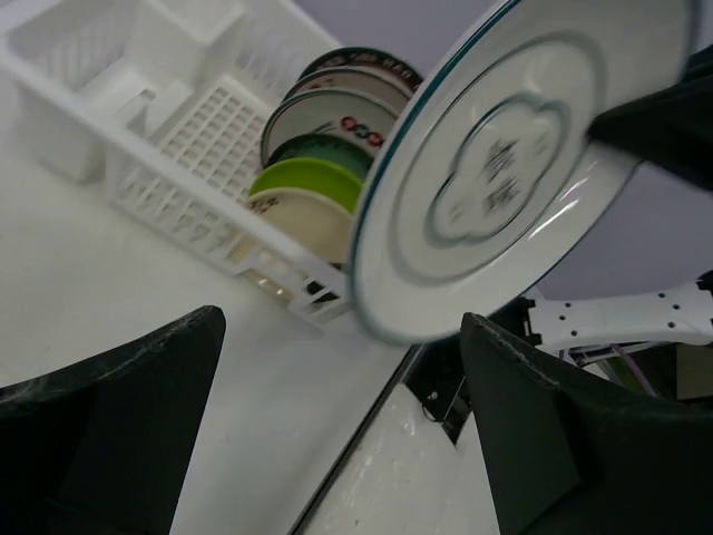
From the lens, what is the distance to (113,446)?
0.085m

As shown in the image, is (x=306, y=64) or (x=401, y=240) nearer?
(x=401, y=240)

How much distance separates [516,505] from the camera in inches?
3.80

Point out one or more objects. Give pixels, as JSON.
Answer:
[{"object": "dish rack", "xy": [167, 145]}]

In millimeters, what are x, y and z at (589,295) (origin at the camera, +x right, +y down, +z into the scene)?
(435, 45, 811)

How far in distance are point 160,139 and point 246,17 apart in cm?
18.8

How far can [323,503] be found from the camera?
1.487ft

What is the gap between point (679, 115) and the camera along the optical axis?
0.222m

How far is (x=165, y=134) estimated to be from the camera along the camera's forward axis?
0.501 metres

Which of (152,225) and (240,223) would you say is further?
(152,225)

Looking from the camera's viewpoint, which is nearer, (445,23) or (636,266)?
(445,23)

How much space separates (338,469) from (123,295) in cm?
29.1

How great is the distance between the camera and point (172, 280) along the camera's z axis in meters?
0.454

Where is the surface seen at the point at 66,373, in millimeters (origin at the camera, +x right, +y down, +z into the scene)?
(-59, 21, 88)

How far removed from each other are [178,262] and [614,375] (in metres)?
0.880

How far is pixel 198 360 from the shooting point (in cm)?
13.1

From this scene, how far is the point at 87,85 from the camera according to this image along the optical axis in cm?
45.3

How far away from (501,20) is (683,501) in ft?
0.464
